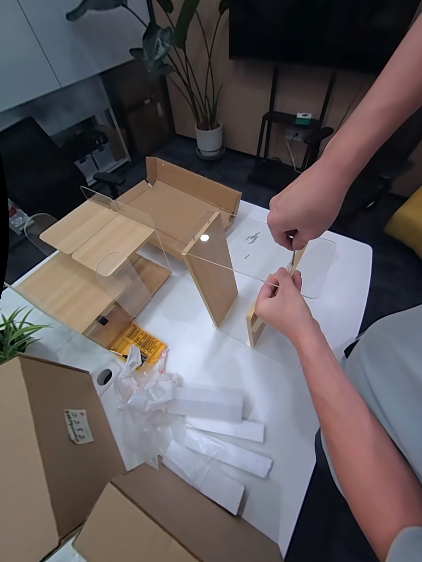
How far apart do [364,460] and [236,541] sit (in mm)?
333

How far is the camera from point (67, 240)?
64.3cm

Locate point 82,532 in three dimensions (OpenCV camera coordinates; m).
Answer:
(-0.178, 0.348, 0.297)

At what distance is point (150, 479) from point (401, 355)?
479mm

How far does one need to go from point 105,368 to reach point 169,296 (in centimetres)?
31.0

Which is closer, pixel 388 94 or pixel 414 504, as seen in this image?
pixel 388 94

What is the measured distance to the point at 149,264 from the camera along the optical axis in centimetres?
85.7

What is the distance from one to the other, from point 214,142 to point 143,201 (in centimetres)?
167.8

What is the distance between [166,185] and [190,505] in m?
1.19

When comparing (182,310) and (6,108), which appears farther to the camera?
(6,108)

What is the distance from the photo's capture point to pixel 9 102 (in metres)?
1.60

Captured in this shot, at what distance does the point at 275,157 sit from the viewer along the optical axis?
2.25 meters

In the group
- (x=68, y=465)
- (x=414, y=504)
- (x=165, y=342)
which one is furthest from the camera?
(x=165, y=342)

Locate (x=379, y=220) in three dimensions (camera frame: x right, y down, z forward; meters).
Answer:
(1.370, -0.489, 1.728)

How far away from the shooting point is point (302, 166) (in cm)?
222.6

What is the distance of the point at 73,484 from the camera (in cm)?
38.0

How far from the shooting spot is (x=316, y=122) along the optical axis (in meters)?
1.70

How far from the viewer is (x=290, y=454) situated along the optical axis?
0.54m

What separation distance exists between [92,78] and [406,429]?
2.75 metres

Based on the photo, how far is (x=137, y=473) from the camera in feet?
1.32

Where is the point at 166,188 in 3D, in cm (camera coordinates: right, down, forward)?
(-22.8, -47.8, 112.7)

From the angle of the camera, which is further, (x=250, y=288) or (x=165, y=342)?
(x=250, y=288)

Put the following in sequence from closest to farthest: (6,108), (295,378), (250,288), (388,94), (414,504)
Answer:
(388,94), (414,504), (295,378), (250,288), (6,108)
